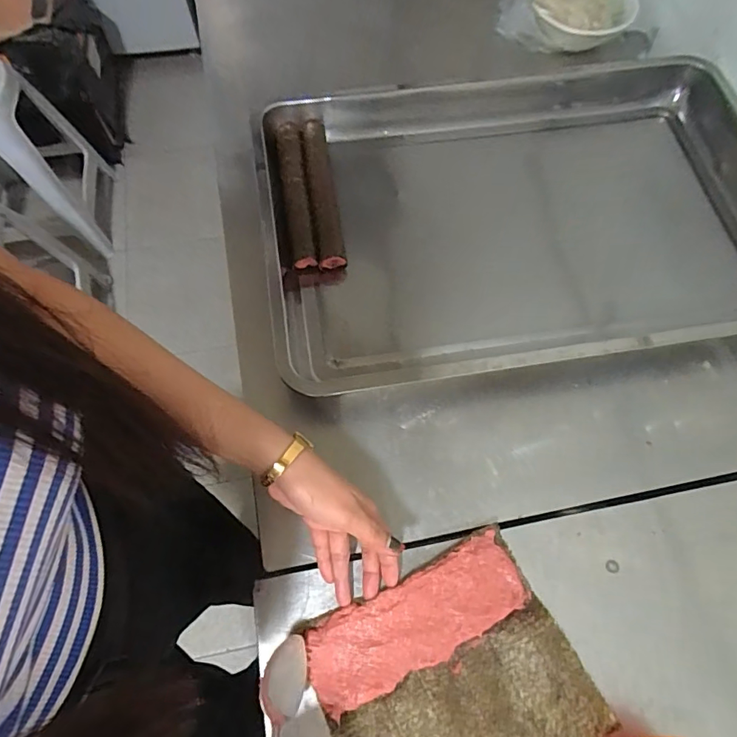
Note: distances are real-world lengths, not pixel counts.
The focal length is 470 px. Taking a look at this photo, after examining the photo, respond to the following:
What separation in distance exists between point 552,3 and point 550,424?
1.776ft

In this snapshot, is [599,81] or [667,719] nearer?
[667,719]

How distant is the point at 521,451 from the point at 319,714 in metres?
0.290

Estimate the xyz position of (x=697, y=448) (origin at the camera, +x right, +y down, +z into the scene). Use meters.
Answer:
(0.327, 0.081, 0.465)

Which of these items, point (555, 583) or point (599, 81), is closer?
point (555, 583)

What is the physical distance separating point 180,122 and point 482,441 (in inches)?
69.28

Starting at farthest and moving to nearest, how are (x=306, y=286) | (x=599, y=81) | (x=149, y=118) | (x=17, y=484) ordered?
(x=149, y=118) > (x=599, y=81) > (x=306, y=286) > (x=17, y=484)

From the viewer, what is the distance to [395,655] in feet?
1.215

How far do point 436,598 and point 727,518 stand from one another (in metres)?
0.283

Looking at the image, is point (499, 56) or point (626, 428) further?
point (499, 56)

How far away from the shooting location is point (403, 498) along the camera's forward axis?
44.1 cm

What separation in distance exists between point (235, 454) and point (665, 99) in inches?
26.69

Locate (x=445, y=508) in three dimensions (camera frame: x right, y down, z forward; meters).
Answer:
(0.073, 0.133, 0.437)

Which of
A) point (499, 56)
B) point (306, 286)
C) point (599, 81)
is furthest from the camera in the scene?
point (499, 56)

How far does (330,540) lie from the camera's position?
392 millimetres

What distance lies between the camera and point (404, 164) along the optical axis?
64.9cm

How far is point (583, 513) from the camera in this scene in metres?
0.427

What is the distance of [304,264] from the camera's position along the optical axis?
0.530 metres

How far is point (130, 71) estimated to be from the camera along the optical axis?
1.706 meters

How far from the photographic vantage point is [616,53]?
0.662m

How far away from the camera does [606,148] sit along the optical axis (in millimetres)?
643

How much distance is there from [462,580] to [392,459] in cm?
12.4

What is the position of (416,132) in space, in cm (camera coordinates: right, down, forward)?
(6.0, -29.2, 61.0)
